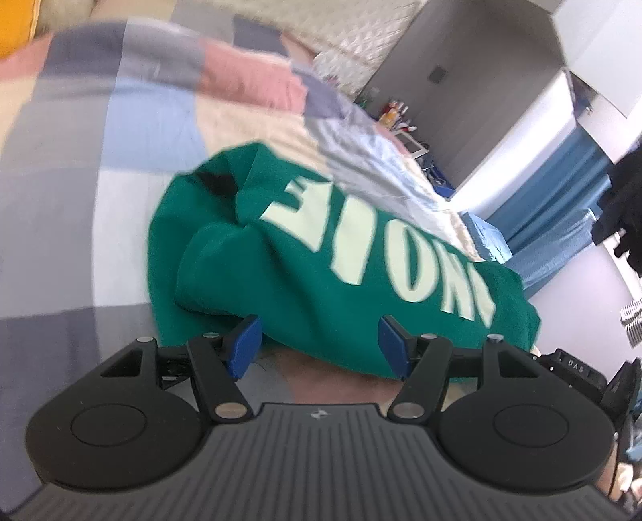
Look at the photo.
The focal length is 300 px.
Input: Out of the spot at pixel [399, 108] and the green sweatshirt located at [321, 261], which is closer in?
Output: green sweatshirt located at [321, 261]
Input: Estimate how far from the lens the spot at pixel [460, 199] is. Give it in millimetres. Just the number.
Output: 1356
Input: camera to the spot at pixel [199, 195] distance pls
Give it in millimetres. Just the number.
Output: 326
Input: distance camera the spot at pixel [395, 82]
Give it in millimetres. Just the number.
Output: 1180
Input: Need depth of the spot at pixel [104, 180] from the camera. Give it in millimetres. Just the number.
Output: 291
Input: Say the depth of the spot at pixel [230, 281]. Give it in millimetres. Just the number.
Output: 209
